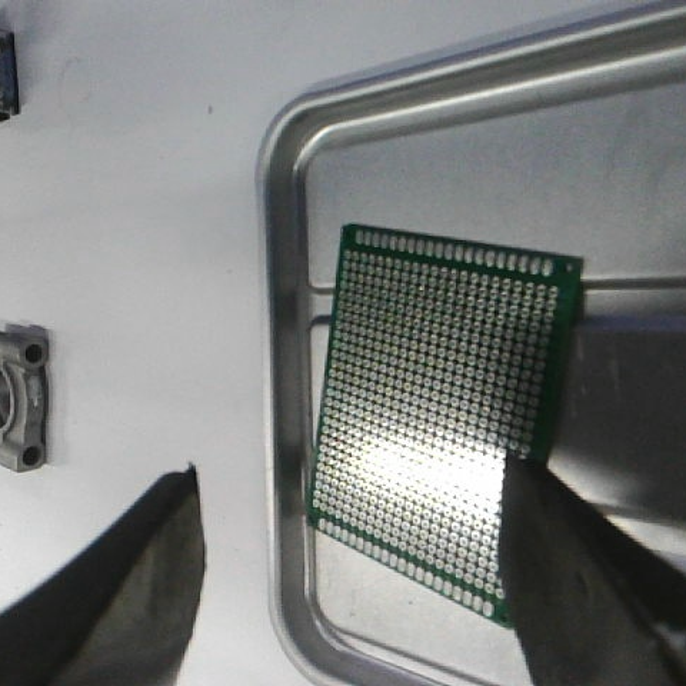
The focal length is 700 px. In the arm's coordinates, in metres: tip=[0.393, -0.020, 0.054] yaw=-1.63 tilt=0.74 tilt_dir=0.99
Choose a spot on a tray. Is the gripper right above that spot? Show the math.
Tray: at (628, 142)
Where the gripper would land: (487, 468)
Offset right in the picture ≈ 0.030 m
Offset up in the picture ≈ 0.064 m
Picture right, in the arm's axes = (cos(yaw), sin(yaw)) = (cos(-1.63), sin(-1.63)) = (-0.059, -0.998)
Picture up, in the arm's axes = (-sin(yaw), cos(yaw)) = (0.998, -0.059)
Move = offset right × picture right + offset up × picture up = 0.030 × (-0.059, -0.998) + 0.064 × (0.998, -0.059) = (0.062, -0.034) m
New position = tip + move = (0.393, -0.020) + (0.062, -0.034) = (0.455, -0.054) m
Length of the move = √(0.062² + (-0.034)²) = 0.071 m
Lined up (within 0.02 m)? 0.071 ≥ 0.02, so no
